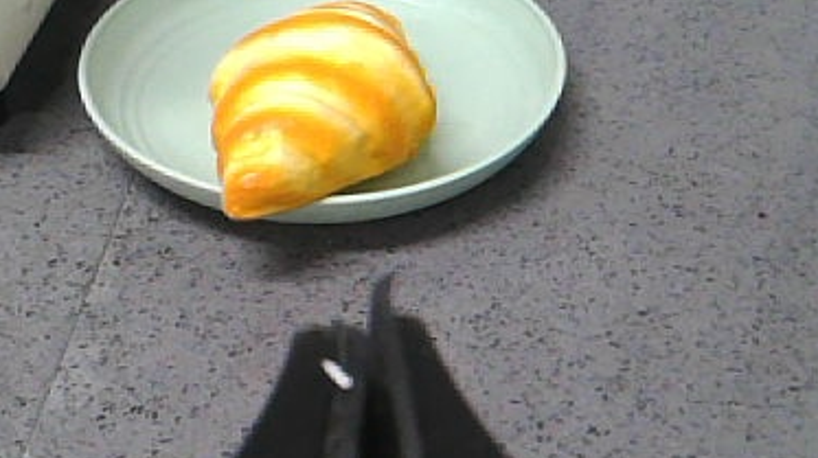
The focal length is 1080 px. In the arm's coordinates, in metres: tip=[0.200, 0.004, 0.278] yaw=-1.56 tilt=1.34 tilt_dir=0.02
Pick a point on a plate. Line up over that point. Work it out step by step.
Plate: pixel (492, 29)
Where the gripper would land: below the image
Error right in the image ≈ 0.056 m
Error up in the image ≈ 0.338 m
Image right, in the arm's axes = (cos(yaw), sin(yaw)) = (cos(-1.56), sin(-1.56)) = (0.011, -1.000)
Image up, in the arm's axes = (-sin(yaw), cos(yaw)) = (1.000, 0.011)
Move = error right · image right + error up · image up = 0.056 · (0.011, -1.000) + 0.338 · (1.000, 0.011) = (0.339, -0.052) m
Goal = tip + move = (0.200, 0.004) + (0.339, -0.052) = (0.539, -0.048) m
Distance to move = √(0.339² + (-0.052)²) = 0.343 m
Lined up before the move (within 0.02 m)? 0.343 ≥ 0.02, so no
